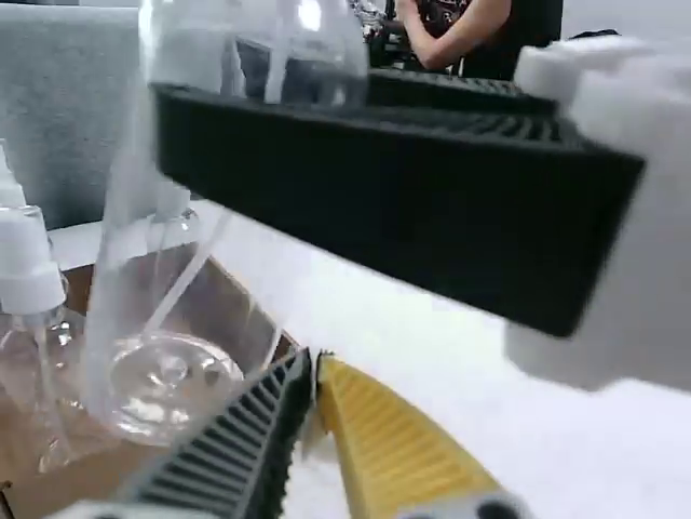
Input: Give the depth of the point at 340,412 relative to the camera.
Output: Along the camera's viewing axis, the point at 340,412 is 10.4 centimetres out.
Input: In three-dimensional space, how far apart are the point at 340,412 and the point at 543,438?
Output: The distance separating the point at 340,412 and the point at 543,438 is roughly 25.7 centimetres.
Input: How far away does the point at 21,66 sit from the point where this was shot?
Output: The point at 21,66 appears at a camera distance of 39.0 centimetres.
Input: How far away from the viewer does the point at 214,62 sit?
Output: The camera is separated from the point at 214,62 by 8.6 centimetres.
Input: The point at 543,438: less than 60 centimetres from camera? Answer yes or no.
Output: yes
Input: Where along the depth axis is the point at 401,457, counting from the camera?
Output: As far as I can tell, the point at 401,457 is 9.0 centimetres from the camera.
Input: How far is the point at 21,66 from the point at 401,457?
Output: As the crow flies, the point at 21,66 to the point at 401,457 is 44.7 centimetres.
